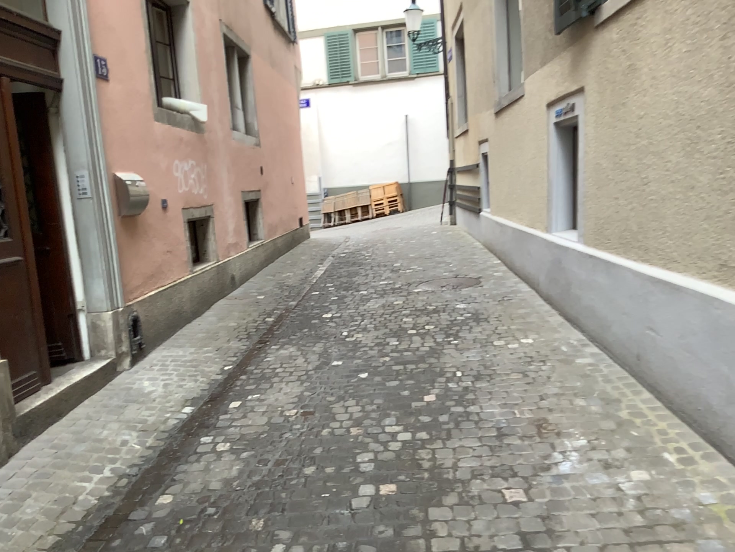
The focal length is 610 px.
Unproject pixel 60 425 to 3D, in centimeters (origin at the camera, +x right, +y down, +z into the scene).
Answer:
(-180, 89, 363)

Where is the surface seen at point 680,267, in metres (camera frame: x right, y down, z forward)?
(1.61, -0.04, 3.07)

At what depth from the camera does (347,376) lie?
14.1 ft

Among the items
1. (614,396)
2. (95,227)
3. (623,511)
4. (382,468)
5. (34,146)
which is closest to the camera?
(623,511)

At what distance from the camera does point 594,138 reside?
4281mm

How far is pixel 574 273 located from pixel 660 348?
149 cm

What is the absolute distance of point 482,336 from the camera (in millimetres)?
4934

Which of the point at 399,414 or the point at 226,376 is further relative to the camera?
the point at 226,376

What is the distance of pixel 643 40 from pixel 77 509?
3787 millimetres

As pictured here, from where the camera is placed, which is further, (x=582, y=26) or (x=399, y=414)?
(x=582, y=26)

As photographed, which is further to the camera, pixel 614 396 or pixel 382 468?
pixel 614 396

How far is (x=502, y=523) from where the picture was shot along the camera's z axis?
2441 mm

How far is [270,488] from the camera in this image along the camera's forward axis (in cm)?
289

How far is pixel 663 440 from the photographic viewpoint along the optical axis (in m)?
3.01

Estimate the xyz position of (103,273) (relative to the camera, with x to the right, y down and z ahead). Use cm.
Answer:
(-189, -2, 447)

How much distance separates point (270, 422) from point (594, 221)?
2656mm

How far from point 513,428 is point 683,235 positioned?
130 centimetres

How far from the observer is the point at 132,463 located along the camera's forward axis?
3.24 m

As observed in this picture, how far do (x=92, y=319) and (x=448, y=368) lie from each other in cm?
262

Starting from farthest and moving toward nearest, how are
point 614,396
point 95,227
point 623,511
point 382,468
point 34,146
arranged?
point 95,227 > point 34,146 > point 614,396 > point 382,468 > point 623,511

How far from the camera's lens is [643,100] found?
345 cm

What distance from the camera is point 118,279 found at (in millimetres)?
4523

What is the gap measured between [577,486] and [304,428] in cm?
153
